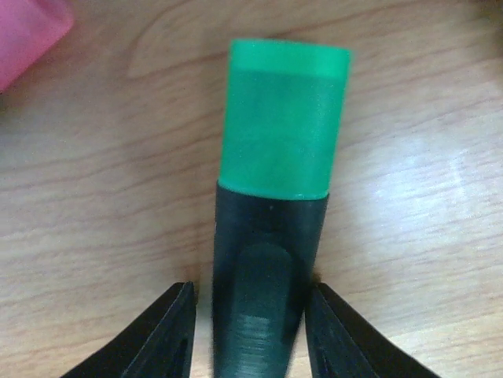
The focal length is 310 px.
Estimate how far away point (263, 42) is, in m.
0.060
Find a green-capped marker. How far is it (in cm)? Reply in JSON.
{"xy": [287, 86], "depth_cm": 6.1}
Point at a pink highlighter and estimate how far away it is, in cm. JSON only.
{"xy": [32, 24], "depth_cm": 6.3}
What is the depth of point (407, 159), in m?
0.081
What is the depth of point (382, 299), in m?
0.095
